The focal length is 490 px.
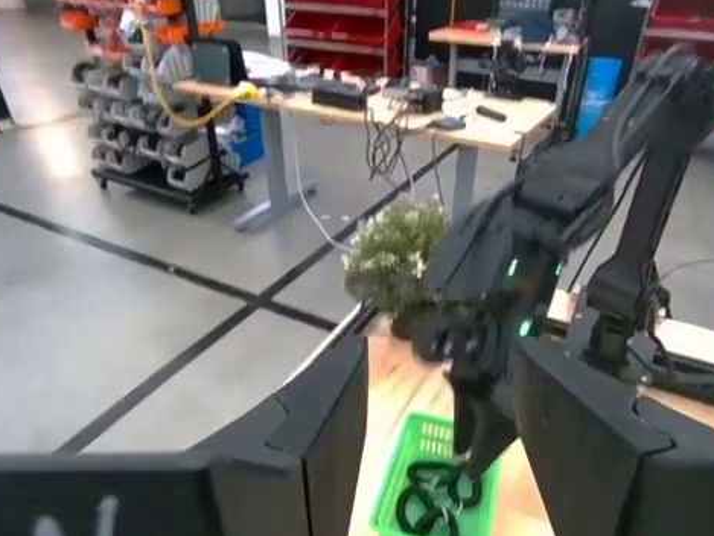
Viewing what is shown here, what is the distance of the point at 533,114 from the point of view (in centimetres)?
218.4

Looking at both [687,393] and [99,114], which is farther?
[99,114]

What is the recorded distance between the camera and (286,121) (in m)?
2.952

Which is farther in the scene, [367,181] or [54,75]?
[54,75]

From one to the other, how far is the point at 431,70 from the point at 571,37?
4.253 ft

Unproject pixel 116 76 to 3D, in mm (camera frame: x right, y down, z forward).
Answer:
(-1395, -1115, 2989)

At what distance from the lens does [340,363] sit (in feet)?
0.290

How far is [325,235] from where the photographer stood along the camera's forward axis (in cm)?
288.8

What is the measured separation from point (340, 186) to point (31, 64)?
430.5 centimetres

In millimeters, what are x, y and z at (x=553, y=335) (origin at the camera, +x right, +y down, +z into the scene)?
(314, 108, 761)

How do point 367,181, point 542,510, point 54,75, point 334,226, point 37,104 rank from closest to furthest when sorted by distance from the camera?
point 542,510 → point 334,226 → point 367,181 → point 37,104 → point 54,75

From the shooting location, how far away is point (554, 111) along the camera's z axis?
7.408ft

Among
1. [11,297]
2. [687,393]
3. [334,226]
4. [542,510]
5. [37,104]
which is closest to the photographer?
[542,510]

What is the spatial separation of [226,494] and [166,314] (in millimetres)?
2402

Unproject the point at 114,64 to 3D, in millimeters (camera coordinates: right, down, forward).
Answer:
(-1395, -1178, 2971)

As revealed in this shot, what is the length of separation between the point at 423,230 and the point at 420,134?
1416 millimetres

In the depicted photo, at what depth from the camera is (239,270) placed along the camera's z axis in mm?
2600

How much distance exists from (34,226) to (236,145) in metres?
1.342

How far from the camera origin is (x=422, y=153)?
381.1cm

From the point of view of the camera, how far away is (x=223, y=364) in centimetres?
198.8

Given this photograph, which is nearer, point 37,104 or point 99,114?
point 99,114

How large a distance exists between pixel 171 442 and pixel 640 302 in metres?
1.544

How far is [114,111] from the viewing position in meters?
3.074
